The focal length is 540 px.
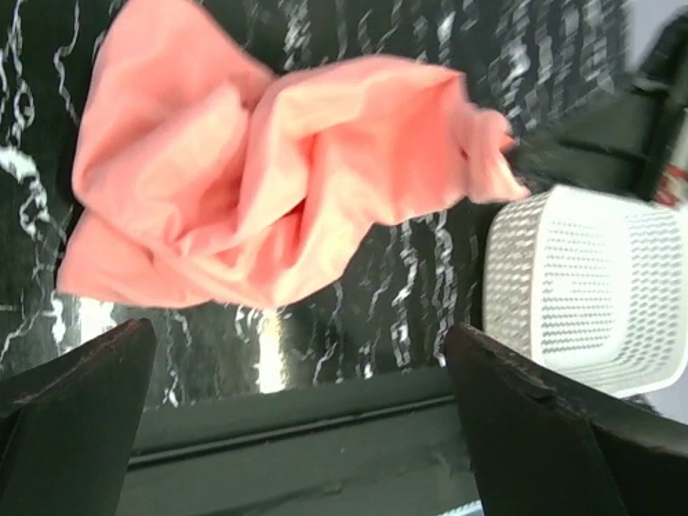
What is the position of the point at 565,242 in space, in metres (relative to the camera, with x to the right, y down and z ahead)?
(0.281, -0.020, 0.703)

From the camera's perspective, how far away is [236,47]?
426mm

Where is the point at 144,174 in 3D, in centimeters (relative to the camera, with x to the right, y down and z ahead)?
(-13.0, -5.4, 34.2)

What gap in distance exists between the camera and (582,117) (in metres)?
0.319

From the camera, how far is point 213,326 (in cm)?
42.1

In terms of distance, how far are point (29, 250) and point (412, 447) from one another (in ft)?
1.324

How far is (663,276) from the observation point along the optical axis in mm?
763

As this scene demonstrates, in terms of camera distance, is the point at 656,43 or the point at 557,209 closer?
the point at 656,43

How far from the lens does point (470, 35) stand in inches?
23.52

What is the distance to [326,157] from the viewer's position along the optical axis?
1.284ft

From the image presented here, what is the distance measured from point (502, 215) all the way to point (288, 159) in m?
0.317

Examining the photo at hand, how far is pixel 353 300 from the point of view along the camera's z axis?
0.507 meters

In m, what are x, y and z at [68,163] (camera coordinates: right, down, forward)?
(-0.188, -0.064, 0.353)

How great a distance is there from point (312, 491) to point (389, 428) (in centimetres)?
10.1

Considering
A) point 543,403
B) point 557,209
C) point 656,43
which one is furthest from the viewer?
point 557,209

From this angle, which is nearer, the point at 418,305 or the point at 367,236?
the point at 367,236

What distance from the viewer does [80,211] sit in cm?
35.9

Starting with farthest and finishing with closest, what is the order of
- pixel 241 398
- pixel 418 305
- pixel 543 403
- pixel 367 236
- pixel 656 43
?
1. pixel 418 305
2. pixel 367 236
3. pixel 241 398
4. pixel 656 43
5. pixel 543 403

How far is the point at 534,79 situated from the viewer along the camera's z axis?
669 millimetres

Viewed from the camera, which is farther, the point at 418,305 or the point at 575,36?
the point at 575,36

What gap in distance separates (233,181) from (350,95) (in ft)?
0.332

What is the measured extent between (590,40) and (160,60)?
0.605 meters

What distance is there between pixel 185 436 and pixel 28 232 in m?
0.192
